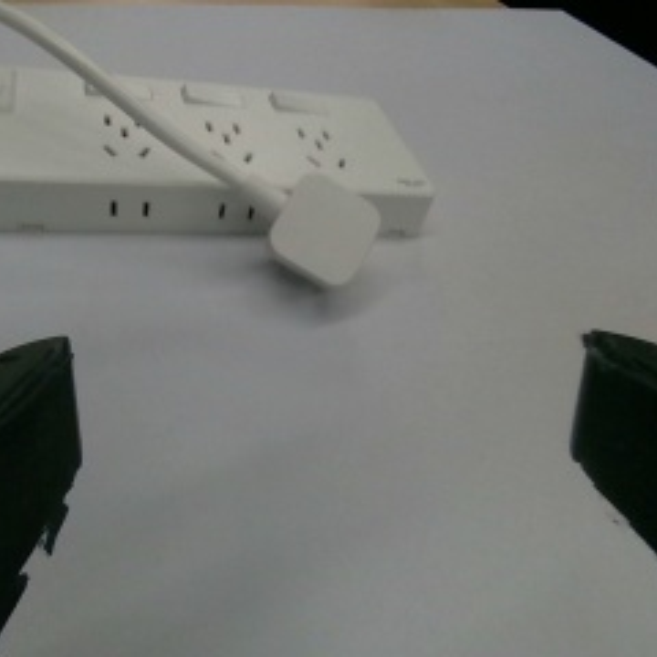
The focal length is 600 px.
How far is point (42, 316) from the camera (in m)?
0.207
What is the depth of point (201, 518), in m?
0.169
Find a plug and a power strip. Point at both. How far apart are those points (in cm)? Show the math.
Plug: at (324, 225), depth ≈ 22.1 cm
Power strip: at (34, 157), depth ≈ 22.5 cm
Offset across the image ≈ 11.3 cm
Depth offset = 22.5 - 22.1 = 0.4 cm
Distance = √(offset across the image² + depth offset²) = √(11.3² + 0.4²) = 11.3 cm
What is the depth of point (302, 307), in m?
0.236
